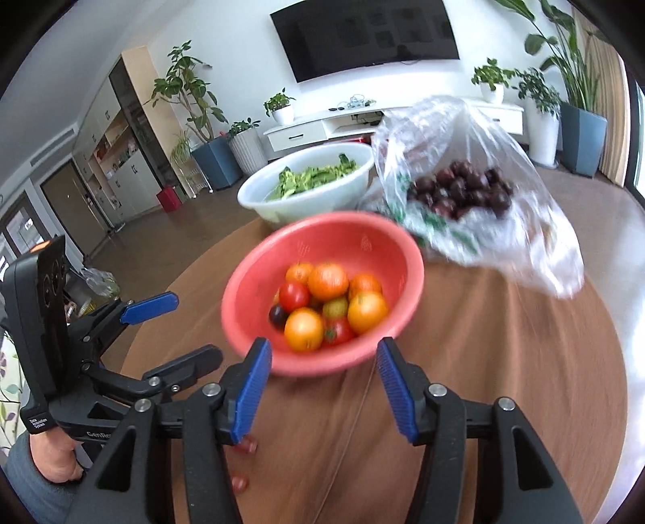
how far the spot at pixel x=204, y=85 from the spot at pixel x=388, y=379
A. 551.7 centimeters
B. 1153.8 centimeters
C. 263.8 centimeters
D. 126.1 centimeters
C

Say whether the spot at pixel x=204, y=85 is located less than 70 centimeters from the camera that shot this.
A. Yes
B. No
B

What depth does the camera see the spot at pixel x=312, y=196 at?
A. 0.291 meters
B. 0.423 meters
A

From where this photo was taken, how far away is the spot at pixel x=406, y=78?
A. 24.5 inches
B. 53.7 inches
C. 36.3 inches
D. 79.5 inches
B

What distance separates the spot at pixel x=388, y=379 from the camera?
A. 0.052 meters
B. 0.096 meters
B

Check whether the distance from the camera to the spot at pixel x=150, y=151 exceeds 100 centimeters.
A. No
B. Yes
B

